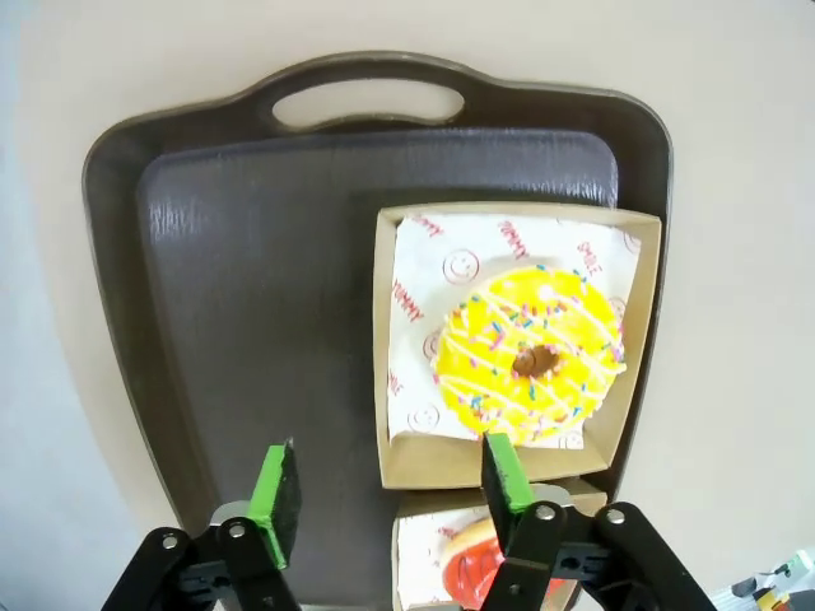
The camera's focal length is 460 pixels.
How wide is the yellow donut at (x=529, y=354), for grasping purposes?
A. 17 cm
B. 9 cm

B. 9 cm

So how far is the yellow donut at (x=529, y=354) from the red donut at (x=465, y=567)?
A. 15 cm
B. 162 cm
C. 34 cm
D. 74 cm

A. 15 cm

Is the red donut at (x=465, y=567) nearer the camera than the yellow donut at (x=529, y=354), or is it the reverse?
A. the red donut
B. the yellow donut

B. the yellow donut

